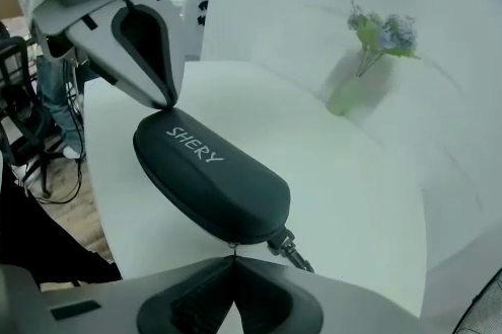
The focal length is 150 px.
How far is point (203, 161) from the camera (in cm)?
12.3
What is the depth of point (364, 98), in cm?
34.0
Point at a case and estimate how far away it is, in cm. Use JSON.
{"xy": [213, 182], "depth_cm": 11.7}
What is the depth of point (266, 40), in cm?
46.5
